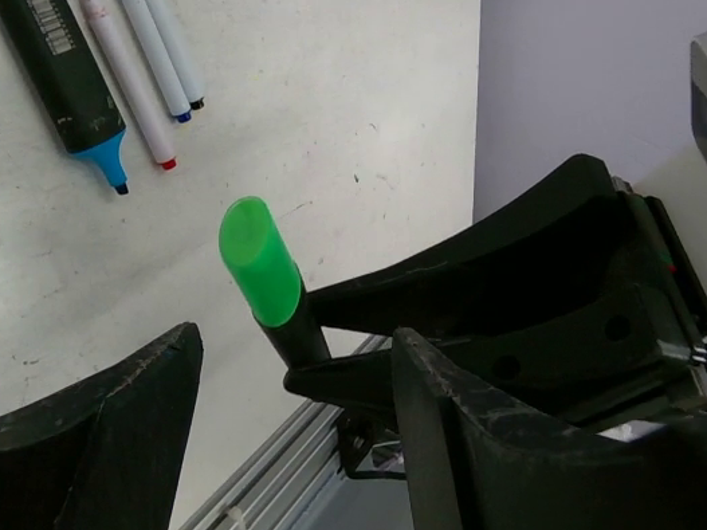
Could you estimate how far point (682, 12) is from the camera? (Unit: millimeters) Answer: Estimated at 534 millimeters.
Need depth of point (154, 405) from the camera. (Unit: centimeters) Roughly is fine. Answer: I'd say 10 centimeters.
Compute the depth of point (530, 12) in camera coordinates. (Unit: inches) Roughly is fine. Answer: Looks like 23 inches.
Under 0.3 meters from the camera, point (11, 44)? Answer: yes
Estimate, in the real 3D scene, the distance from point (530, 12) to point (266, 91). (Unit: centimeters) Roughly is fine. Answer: ~41 centimeters
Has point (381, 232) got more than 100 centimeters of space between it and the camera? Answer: no
